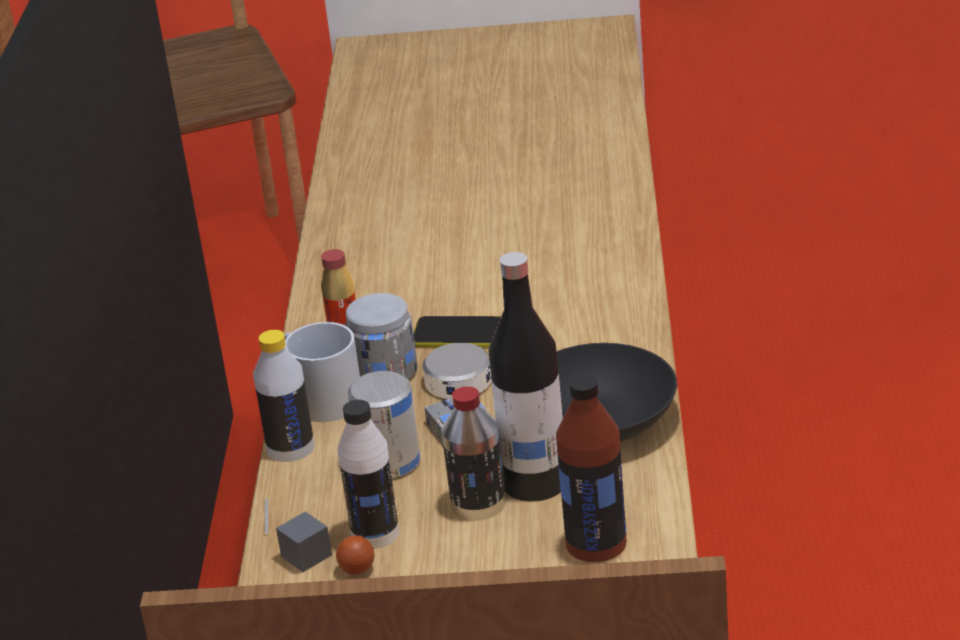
I want to know how far the point at (17, 248) is from the camera. Answer: 2.60 m
I want to know how far the jar at pixel (382, 334) is from the camera. Answer: 2.56 m
I want to know how far the mug at pixel (325, 366) is from the camera. Answer: 2.51 m
I want to know how far the bottle at pixel (590, 476) is from the camera. Answer: 2.21 m
